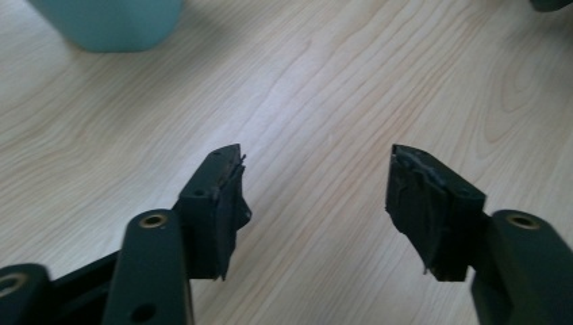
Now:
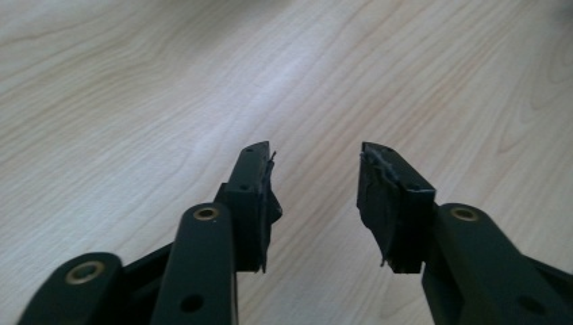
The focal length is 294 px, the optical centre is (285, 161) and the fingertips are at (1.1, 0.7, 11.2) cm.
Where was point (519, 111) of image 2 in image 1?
[474, 146]
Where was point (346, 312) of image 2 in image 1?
out of view
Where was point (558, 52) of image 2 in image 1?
[508, 78]
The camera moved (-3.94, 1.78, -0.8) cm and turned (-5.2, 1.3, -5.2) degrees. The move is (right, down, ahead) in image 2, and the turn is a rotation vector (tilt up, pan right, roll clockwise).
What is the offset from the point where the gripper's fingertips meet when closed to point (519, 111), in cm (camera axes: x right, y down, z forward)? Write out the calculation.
In image 1: (474, 146)
Lens distortion: small
With the camera's turn undone = (474, 146) rotated by (5.2, -1.3, 5.2) degrees = (468, 136)
Shift in x = 468 - 519 = -51 px
Pixels from centre = 468 - 285 = 183 px
Depth = (focal length × move right - pixels from centre × move ahead) / shift = (294 × (-3.94) - 183 × (-0.8)) / (-51) = (-1158.36 - (-146.4)) / (-51) = -1011.96 / (-51) = 19.8 cm
Right of the camera ≈ 16.0 cm
Down from the camera ≈ -3.4 cm
From the fingertips = (right, down, depth) - fingertips = (16.0, -3.4, 19.8) - (1.1, 0.7, 11.2) = (14.9, -4.1, 8.6) cm
Would the fingertips close on that exact spot? no
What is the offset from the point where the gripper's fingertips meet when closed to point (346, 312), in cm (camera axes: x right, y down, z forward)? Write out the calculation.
In image 1: out of view, so can't triangulate
Estimated depth ≈ 14.5 cm
Right of the camera = (x - centre x) × depth / focal length = (346 - 285) × 14.5 / 294 = 3.0 cm
Down from the camera = (y - centre y) × depth / focal length = (312 - 161) × 14.5 / 294 = 7.4 cm
From the fingertips = (right, down, depth) - fingertips = (3.0, 7.4, 14.5) - (1.1, 0.7, 11.2) = (1.9, 6.7, 3.3) cm
Would the fingertips close on that exact spot? no
